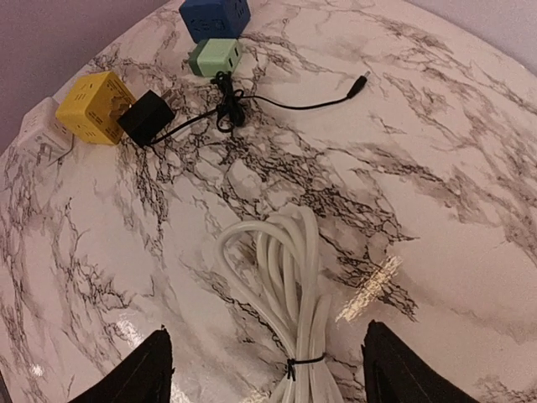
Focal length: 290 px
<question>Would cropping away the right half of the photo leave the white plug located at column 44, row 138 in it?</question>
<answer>Yes.</answer>
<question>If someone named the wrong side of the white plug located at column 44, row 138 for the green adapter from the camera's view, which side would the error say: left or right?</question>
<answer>Left.</answer>
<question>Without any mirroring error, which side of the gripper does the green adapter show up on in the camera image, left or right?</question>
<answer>Left.</answer>
